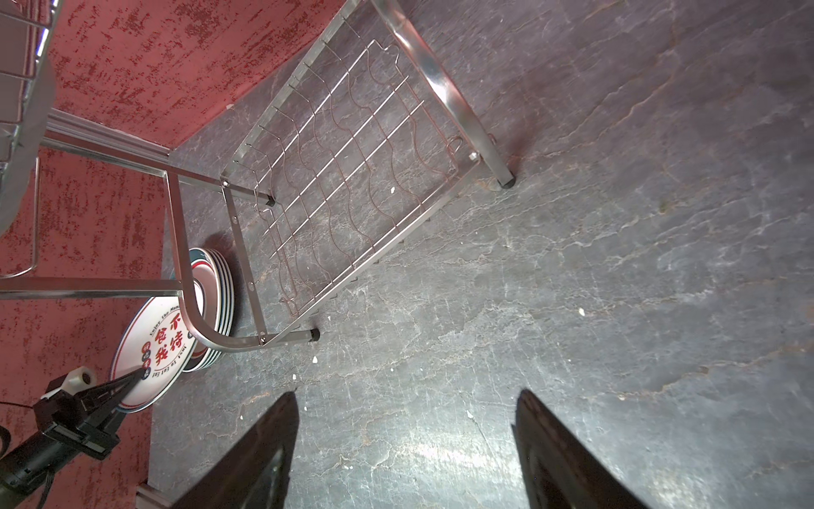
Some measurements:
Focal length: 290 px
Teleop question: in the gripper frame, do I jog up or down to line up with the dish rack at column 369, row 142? up
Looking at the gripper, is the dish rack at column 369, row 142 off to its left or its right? left
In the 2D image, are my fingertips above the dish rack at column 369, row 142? no
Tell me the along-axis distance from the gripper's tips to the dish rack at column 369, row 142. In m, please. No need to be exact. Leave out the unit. 0.35
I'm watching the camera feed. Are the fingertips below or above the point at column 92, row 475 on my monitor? above
